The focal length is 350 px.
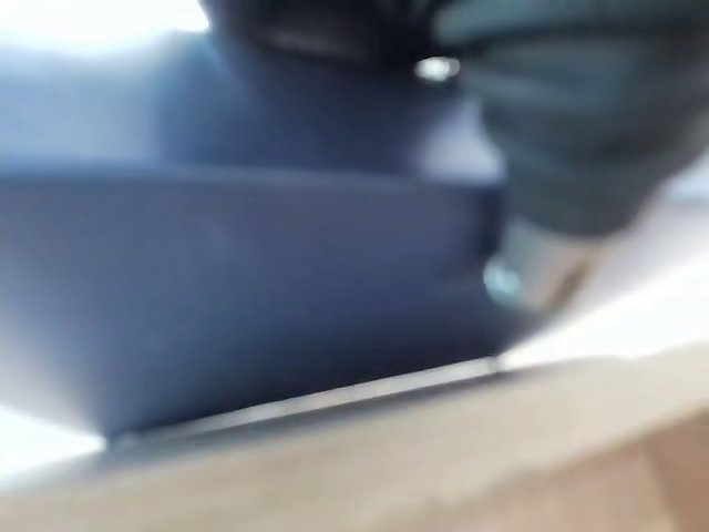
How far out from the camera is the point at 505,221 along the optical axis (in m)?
0.090

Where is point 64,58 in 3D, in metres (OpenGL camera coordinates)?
(-0.070, 0.054, -0.081)

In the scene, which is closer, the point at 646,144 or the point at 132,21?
the point at 646,144

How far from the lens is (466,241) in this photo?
10.5 centimetres

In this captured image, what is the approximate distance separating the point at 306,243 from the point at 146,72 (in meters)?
0.057

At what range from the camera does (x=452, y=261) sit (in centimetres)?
12.1

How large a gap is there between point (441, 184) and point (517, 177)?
17mm

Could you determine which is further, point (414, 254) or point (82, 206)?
point (414, 254)

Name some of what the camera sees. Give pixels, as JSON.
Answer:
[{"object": "folder", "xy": [245, 278]}]

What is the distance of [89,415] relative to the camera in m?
0.166

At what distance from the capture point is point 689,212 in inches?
5.16

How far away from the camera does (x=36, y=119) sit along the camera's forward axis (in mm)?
80

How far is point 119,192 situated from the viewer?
0.066 m

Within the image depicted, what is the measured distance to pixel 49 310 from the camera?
0.108 metres

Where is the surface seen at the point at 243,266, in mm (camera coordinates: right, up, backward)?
(-38, 6, -111)

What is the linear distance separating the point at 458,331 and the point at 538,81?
11.1 cm

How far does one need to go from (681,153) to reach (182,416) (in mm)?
229
